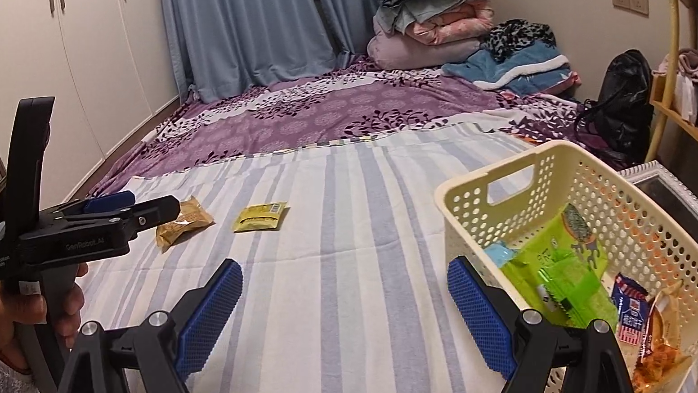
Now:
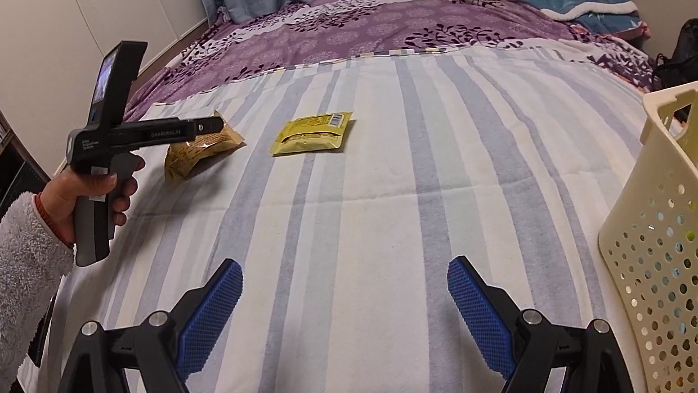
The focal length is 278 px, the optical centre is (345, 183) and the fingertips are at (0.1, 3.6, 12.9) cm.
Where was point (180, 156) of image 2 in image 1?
[168, 229]
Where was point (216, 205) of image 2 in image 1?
[195, 264]
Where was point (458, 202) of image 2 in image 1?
[345, 259]
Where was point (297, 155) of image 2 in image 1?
[249, 232]
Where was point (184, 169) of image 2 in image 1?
[171, 238]
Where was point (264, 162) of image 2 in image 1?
[228, 236]
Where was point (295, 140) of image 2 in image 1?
[248, 222]
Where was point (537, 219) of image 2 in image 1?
[396, 266]
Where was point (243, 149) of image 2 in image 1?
[213, 227]
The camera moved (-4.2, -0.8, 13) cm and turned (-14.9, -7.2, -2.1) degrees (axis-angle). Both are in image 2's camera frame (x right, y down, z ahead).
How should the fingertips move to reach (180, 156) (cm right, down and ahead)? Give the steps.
In image 1: (168, 229)
Lens distortion: too large to triangulate
Depth by eye ≈ 27.5 cm
Right of the camera ≈ -18.8 cm
Down from the camera ≈ -3.0 cm
Offset = (right, down, depth) - fingertips = (-18.8, -3.0, 27.5) - (0.1, 3.6, 12.9) = (-18.9, -6.6, 14.6) cm
Is that point where the fingertips would close? no
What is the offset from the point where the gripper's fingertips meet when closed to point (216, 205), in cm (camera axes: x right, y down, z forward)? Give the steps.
In image 1: (195, 264)
Lens distortion: too large to triangulate
Depth by eye ≈ 24.4 cm
Right of the camera ≈ -12.3 cm
Down from the camera ≈ 2.1 cm
Offset = (right, down, depth) - fingertips = (-12.3, 2.1, 24.4) - (0.1, 3.6, 12.9) = (-12.4, -1.5, 11.5) cm
Is that point where the fingertips would close? no
